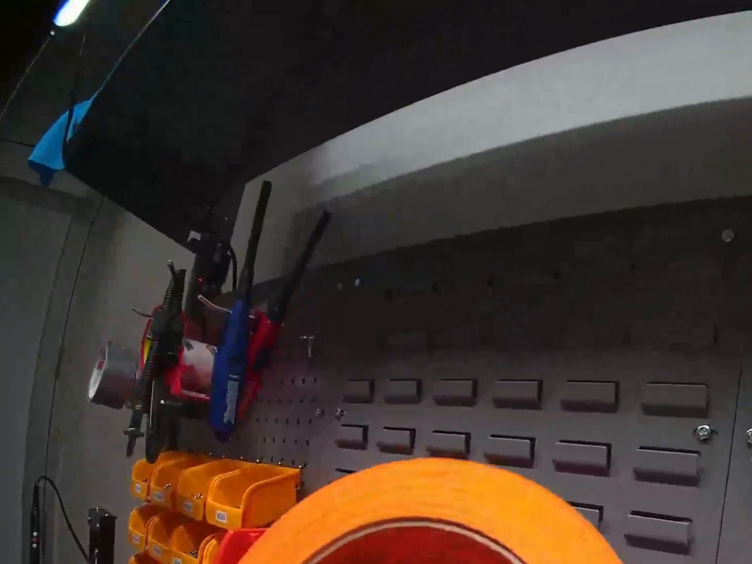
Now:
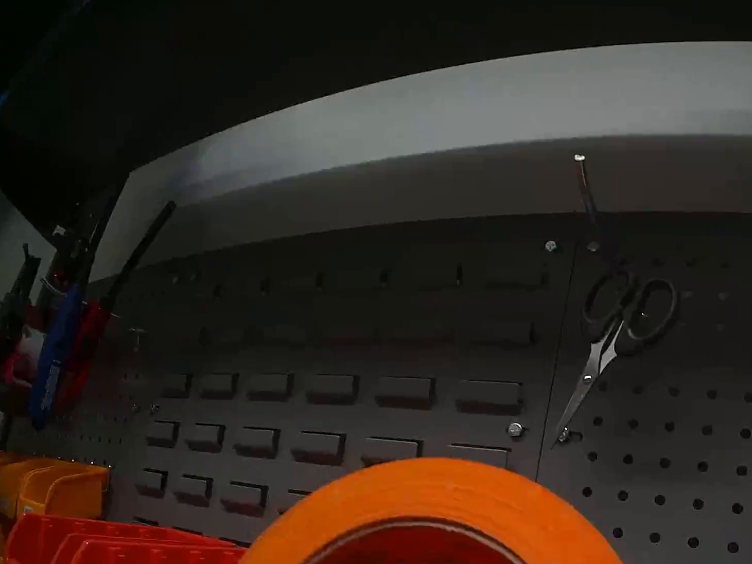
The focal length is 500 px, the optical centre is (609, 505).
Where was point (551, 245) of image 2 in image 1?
[728, 234]
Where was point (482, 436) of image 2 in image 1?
[670, 439]
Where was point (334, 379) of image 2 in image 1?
[519, 384]
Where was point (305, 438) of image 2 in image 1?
[495, 441]
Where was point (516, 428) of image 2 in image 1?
[704, 430]
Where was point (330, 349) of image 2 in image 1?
[511, 354]
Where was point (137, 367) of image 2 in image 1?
[315, 371]
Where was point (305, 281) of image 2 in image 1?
[477, 285]
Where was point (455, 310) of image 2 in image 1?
[634, 309]
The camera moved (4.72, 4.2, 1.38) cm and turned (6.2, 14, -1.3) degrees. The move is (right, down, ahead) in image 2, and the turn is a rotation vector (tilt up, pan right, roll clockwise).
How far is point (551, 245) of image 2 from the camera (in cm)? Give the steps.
Match in image 1: (728, 234)
Lens distortion: too large to triangulate
Depth ≈ 38.0 cm
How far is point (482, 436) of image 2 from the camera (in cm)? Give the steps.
Match in image 1: (670, 439)
Lens distortion: small
With the camera's turn undone = (670, 439) rotated by (-6.2, -14, 1.3) degrees = (548, 494)
Parallax in x = 548 - 482 = 66 px
Pixels from centre = 548 - 609 = -61 px
Depth = (focal length · move right - pixels from centre · move ahead) / parallax = (500 · 4.72 - (-61) · 1.38) / 66 = (2360 - (-84.18)) / 66 = 2444.18 / 66 = 37.0 cm
